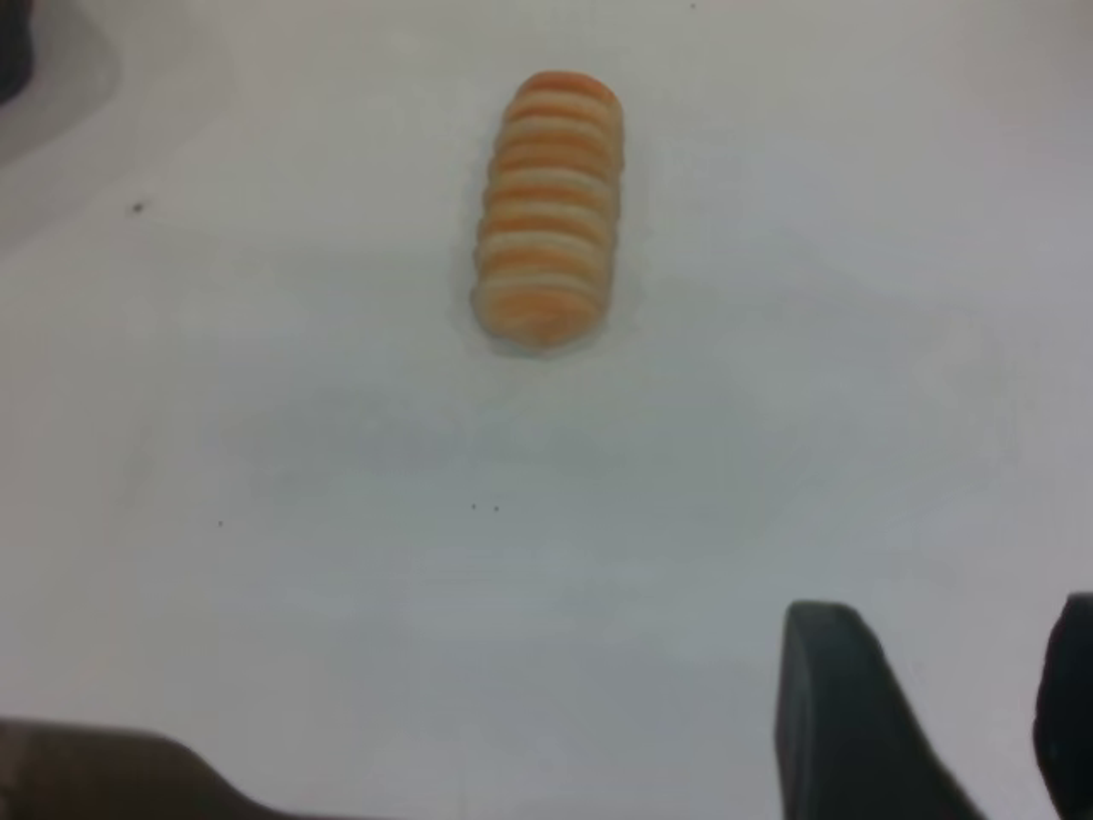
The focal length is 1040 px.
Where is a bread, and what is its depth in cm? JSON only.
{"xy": [547, 209], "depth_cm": 46.3}
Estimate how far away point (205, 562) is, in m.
0.43
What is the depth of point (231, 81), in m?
0.54
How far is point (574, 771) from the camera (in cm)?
40.2
